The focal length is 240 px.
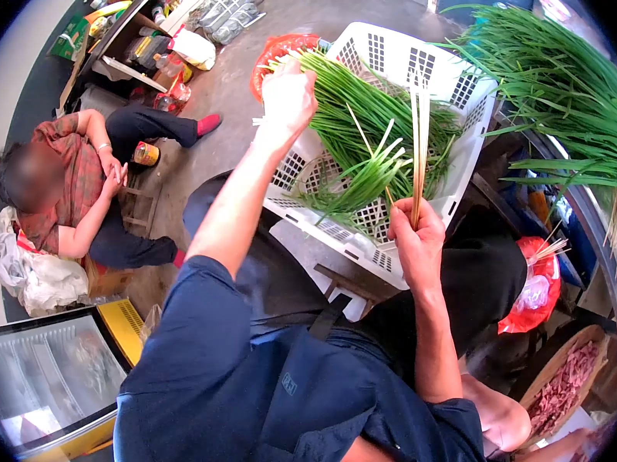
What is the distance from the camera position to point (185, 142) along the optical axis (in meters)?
0.882

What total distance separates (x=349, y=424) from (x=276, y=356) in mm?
129

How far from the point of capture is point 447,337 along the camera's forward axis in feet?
0.859

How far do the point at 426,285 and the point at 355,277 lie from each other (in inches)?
20.23

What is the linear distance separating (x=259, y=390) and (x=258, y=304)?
0.209 meters

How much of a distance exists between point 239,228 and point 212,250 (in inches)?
1.80

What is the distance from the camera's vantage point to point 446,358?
261mm

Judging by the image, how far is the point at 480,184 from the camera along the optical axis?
540mm

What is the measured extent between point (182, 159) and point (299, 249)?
719 millimetres

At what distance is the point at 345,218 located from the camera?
532 millimetres

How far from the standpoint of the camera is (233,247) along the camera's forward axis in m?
0.301

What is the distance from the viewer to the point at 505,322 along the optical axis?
1.412 ft

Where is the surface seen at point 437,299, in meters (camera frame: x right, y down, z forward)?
(0.165, 0.087, 0.261)

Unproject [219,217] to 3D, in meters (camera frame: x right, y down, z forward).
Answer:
(-0.114, -0.018, 0.289)

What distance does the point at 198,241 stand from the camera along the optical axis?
284 millimetres

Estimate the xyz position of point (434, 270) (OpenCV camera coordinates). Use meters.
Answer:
(0.155, 0.047, 0.260)

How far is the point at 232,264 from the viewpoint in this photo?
0.307 meters
